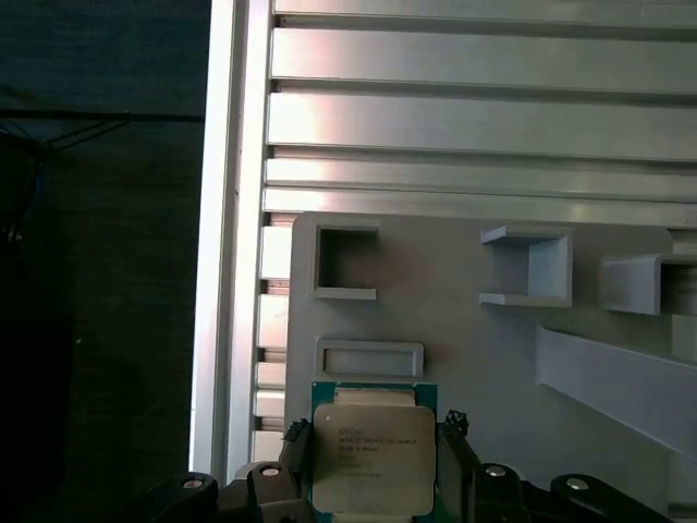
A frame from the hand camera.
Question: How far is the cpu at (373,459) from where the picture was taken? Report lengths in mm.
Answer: 151 millimetres

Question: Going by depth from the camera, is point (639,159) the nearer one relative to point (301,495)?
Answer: no

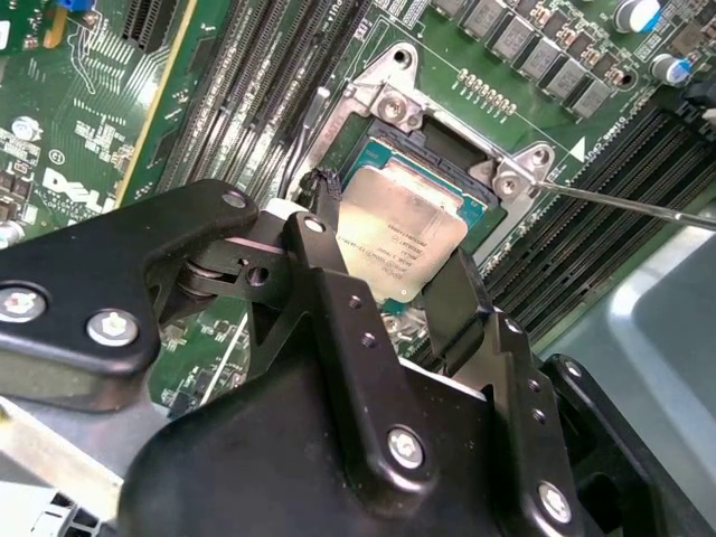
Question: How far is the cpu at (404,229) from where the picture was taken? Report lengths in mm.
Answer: 150 millimetres

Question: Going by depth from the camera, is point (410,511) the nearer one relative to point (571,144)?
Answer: yes

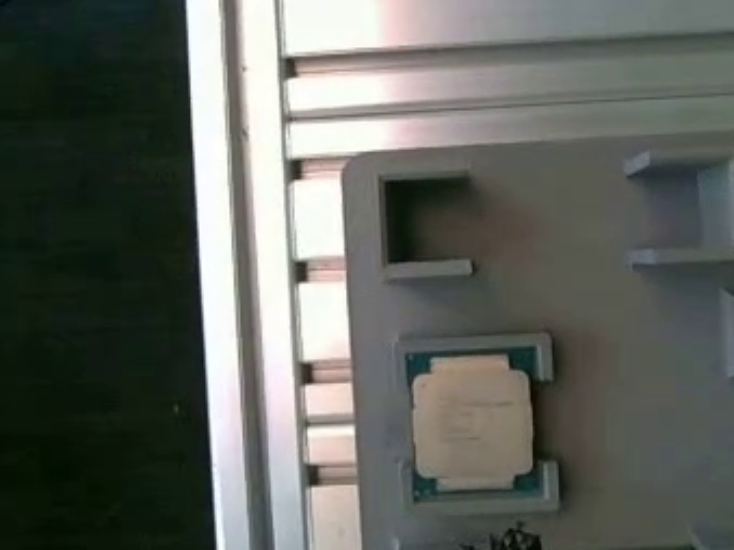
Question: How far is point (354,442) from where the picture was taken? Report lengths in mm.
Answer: 337 millimetres

